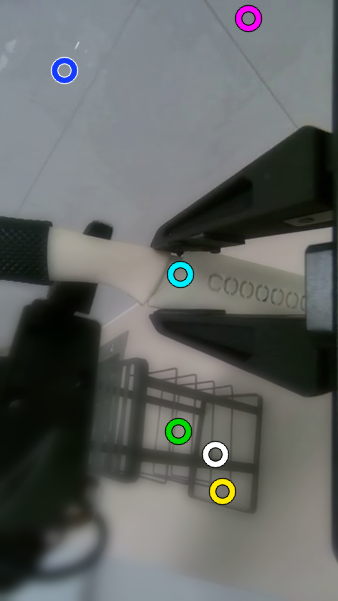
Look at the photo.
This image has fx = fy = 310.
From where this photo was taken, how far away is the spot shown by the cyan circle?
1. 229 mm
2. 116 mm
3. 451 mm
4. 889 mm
2. 116 mm

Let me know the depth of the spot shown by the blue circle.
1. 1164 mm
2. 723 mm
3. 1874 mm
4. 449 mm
4. 449 mm

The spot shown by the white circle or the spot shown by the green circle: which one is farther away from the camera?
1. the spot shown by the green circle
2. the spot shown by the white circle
1. the spot shown by the green circle

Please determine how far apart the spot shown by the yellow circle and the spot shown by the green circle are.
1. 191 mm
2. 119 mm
2. 119 mm

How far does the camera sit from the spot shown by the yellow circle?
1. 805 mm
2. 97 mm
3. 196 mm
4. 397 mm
4. 397 mm

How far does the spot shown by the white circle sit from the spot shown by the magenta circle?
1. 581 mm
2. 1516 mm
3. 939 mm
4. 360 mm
1. 581 mm

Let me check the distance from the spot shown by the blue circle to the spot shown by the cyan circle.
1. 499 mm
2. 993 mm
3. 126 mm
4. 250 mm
1. 499 mm

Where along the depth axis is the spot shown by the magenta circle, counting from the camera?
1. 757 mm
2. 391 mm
2. 391 mm

